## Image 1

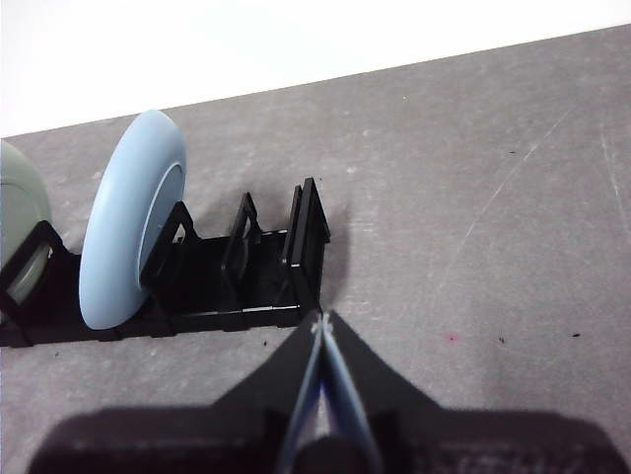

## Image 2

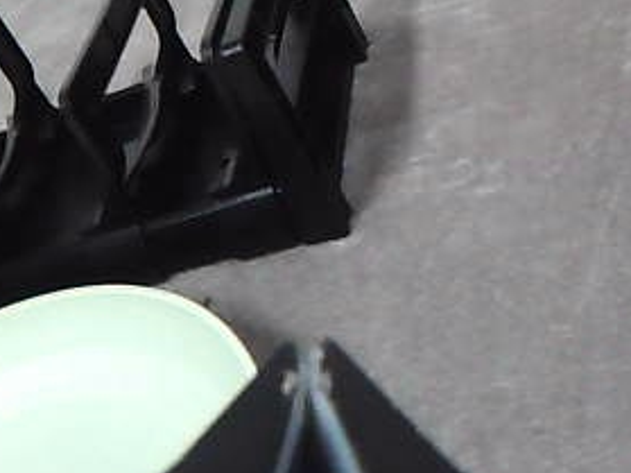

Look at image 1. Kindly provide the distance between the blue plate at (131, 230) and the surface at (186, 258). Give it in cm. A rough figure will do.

14 centimeters

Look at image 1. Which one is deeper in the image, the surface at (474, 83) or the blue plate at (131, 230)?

the surface at (474, 83)

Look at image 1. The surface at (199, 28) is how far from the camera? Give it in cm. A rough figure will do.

74 centimeters

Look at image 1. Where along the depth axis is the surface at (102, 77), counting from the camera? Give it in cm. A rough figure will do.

81 centimeters

